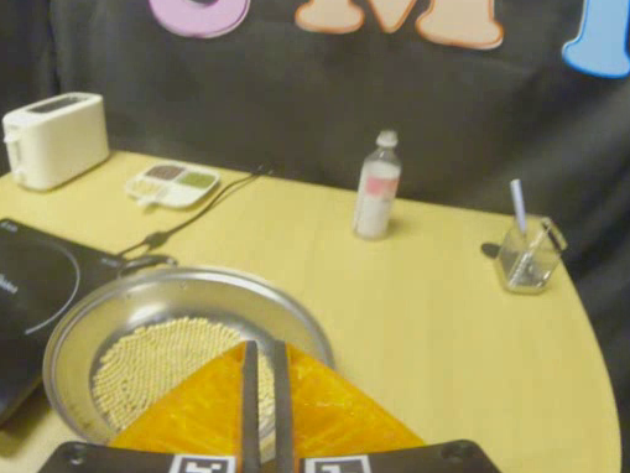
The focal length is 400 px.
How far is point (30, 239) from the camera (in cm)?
50.7
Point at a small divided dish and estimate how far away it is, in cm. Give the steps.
Location: (171, 186)
Edge pixels: (130, 181), (216, 188)
Apparent size = √((216 - 130)² + (188 - 181)²) = 86 px
Real size ≈ 18.1 cm
Depth = focal length × real size / apparent size = 400 × 18.1 / 86 = 84.2 cm
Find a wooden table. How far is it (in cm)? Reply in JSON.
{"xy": [463, 369], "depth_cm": 39.1}
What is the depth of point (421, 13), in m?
0.650
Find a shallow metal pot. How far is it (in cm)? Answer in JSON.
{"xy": [166, 320], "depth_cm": 44.1}
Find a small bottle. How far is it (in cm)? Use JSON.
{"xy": [375, 202], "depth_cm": 65.5}
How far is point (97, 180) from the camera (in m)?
0.825
